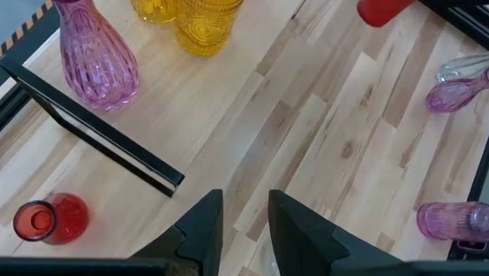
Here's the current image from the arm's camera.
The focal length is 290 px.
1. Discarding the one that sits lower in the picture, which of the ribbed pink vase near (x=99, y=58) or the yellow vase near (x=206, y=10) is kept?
the yellow vase
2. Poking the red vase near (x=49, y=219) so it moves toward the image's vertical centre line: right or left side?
left
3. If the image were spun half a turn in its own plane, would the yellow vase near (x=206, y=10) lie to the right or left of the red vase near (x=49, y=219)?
left
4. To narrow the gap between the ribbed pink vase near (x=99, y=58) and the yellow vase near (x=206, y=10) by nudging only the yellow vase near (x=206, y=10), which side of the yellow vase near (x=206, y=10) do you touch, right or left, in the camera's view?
right
